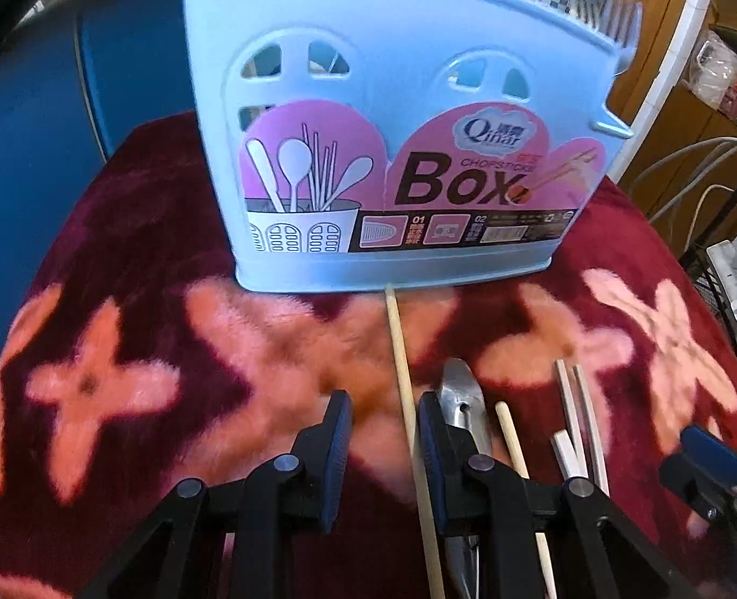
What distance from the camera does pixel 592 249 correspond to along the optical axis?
207 mm

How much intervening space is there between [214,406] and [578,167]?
186 mm

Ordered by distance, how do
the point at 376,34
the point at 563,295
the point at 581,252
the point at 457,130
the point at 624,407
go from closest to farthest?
the point at 376,34
the point at 457,130
the point at 624,407
the point at 563,295
the point at 581,252

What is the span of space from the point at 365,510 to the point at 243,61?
14.7 centimetres

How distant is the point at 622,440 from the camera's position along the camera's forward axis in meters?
0.11

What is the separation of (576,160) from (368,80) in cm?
9.8

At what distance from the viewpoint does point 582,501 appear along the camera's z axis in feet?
0.17

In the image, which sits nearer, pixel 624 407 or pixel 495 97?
pixel 495 97

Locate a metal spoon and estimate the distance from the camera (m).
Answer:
(463, 394), 0.125 m

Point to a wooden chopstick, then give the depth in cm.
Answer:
[403,389], 12.6 cm

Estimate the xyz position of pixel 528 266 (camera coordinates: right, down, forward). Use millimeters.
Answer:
(96, -21, 181)

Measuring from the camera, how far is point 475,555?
0.08 m

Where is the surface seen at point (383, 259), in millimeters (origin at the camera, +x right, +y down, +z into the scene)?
(7, -18, 148)

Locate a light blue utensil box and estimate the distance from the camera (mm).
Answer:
[391, 137], 97 mm

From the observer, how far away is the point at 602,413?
122 millimetres

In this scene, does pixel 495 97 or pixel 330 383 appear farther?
pixel 330 383

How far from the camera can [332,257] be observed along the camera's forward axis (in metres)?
0.14

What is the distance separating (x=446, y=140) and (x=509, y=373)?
0.328 feet

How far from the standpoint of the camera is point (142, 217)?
0.18 m

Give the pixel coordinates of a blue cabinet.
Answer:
(27,121)

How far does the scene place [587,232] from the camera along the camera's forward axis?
22.0 cm
